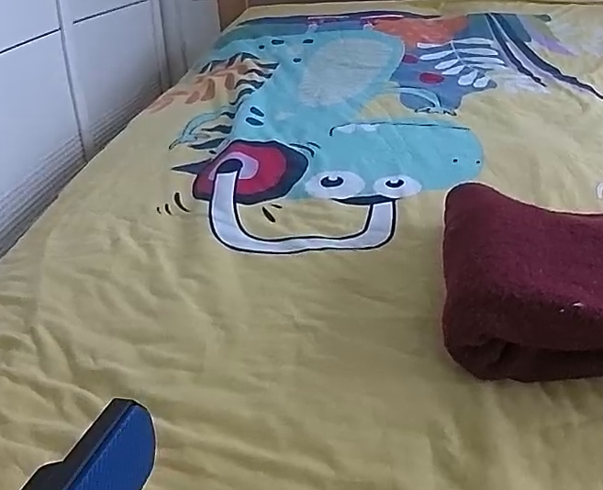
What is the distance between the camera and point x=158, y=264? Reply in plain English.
The distance between the lens and point x=158, y=264 is 66.6 centimetres.
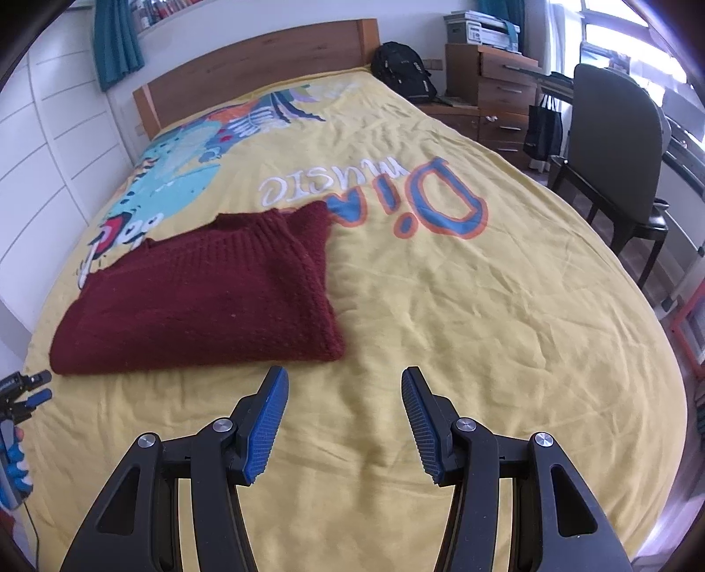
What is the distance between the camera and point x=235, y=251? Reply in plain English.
The distance between the lens and point x=235, y=251 is 30.3 centimetres.
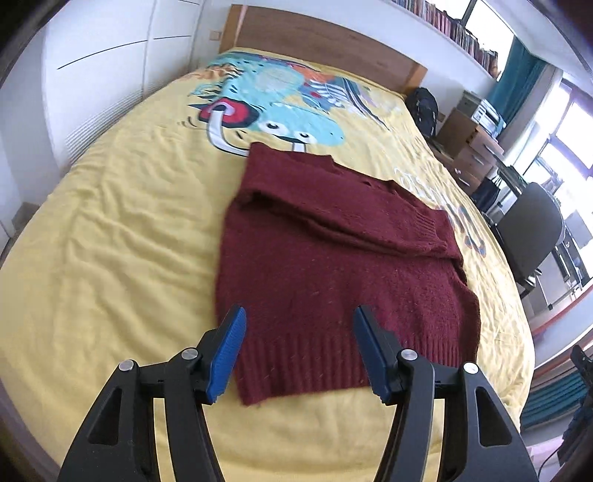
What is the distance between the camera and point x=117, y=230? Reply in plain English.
The distance between the lens and point x=117, y=230 is 28.5 centimetres.
